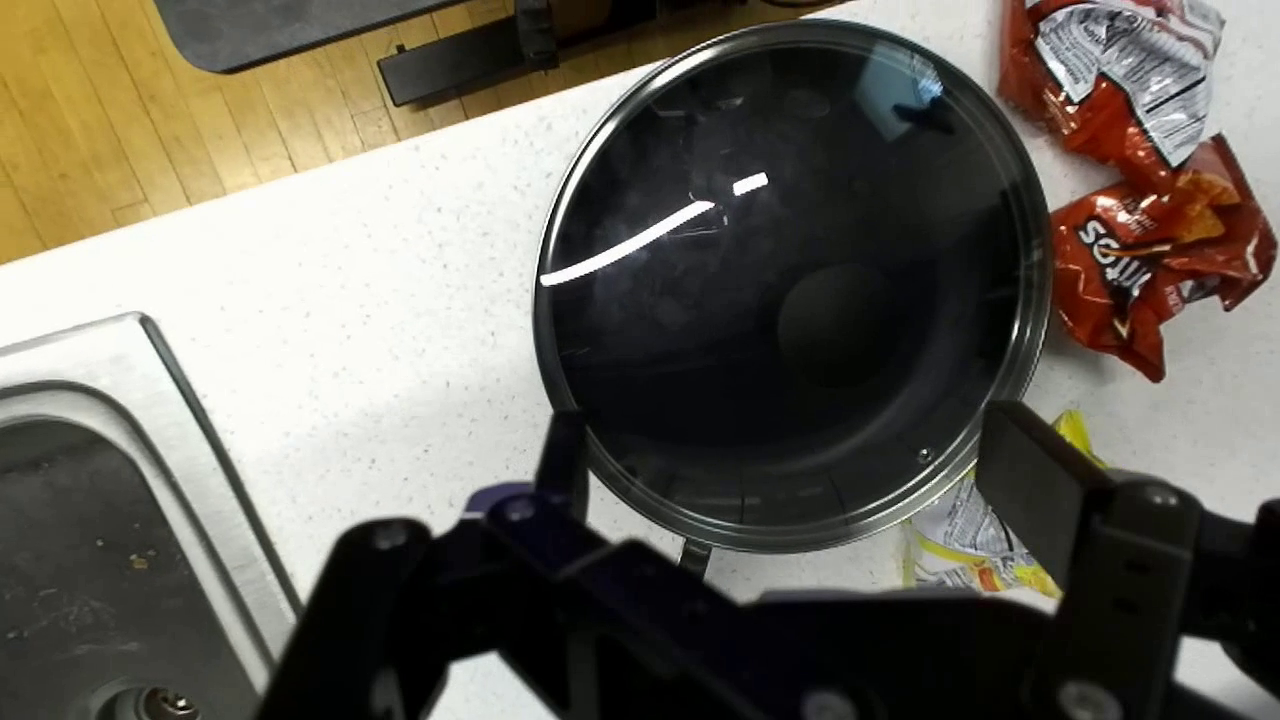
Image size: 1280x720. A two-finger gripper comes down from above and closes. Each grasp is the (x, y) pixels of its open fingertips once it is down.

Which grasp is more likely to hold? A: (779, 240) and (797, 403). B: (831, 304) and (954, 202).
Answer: A

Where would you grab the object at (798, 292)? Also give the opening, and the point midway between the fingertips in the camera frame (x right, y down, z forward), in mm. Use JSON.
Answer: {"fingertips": [[785, 395], [843, 240]], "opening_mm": 80, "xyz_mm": [81, -16, 356]}

